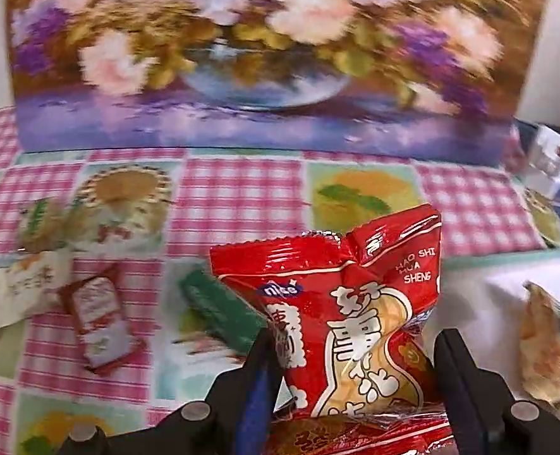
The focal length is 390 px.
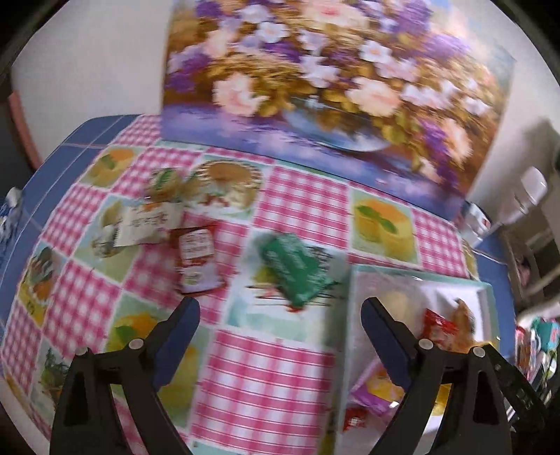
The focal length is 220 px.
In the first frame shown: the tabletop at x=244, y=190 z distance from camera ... 37cm
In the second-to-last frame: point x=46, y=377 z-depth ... 25cm
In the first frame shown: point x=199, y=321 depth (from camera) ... 29cm
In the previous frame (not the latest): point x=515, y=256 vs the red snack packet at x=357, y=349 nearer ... the red snack packet at x=357, y=349
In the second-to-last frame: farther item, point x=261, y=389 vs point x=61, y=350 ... point x=61, y=350
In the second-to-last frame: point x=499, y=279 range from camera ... 31cm
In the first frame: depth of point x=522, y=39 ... 31cm
